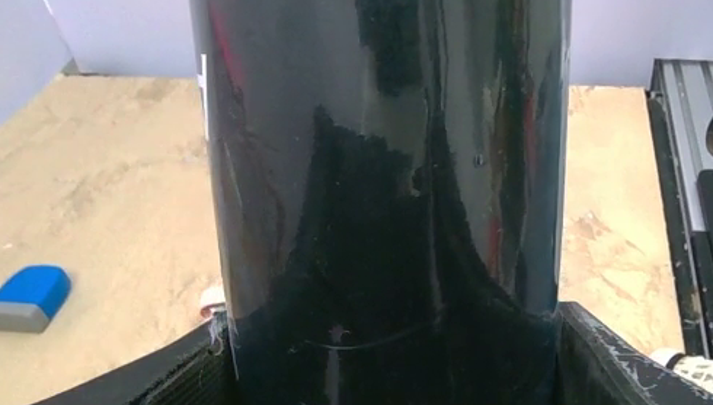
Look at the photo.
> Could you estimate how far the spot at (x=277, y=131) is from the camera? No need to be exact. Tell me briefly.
The spot at (x=277, y=131) sits about 0.09 m away.
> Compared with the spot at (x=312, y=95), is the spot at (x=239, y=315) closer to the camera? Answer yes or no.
No
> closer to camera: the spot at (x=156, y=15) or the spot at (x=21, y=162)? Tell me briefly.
The spot at (x=21, y=162) is nearer.
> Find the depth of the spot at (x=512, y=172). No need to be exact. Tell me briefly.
Roughly 0.09 m.
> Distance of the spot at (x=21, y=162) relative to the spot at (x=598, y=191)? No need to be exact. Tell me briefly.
Just about 0.57 m.
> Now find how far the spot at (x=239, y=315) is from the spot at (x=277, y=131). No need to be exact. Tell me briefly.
It's about 0.04 m.
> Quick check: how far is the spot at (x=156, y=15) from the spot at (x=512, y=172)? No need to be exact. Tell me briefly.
The distance is about 0.78 m.
